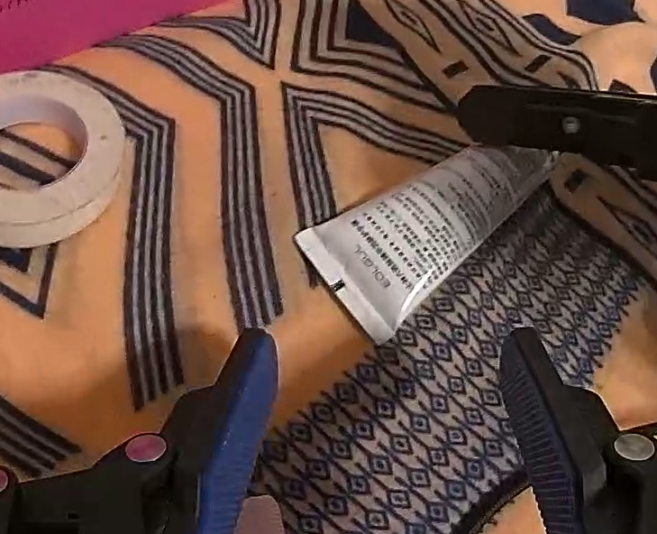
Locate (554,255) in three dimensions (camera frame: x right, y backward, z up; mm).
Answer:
(75, -175, 3)

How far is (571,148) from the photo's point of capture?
5.73 inches

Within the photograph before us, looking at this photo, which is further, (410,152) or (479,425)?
(410,152)

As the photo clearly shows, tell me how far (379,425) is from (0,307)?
10.1 cm

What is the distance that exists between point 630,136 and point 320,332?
9.4 cm

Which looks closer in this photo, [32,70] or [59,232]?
[59,232]

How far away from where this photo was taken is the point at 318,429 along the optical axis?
13.3cm

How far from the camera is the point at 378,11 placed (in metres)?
0.22

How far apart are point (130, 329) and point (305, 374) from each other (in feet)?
0.15

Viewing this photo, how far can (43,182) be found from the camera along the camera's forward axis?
0.475 feet

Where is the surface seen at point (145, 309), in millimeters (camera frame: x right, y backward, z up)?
(-47, -136, -12)

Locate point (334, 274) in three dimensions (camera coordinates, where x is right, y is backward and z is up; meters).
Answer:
(0.002, -0.153, -0.002)

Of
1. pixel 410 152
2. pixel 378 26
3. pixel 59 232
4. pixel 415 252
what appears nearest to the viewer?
pixel 59 232

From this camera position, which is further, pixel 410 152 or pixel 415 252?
pixel 410 152

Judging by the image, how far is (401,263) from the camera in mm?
157

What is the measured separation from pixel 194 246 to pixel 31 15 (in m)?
0.09

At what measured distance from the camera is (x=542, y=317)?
0.16 m

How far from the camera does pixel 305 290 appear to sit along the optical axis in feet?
0.49

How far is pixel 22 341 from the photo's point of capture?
12.3 centimetres

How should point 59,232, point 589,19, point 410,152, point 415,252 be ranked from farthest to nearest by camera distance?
point 589,19
point 410,152
point 415,252
point 59,232

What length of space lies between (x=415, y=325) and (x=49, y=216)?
0.10 m

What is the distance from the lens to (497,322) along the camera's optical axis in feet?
0.52
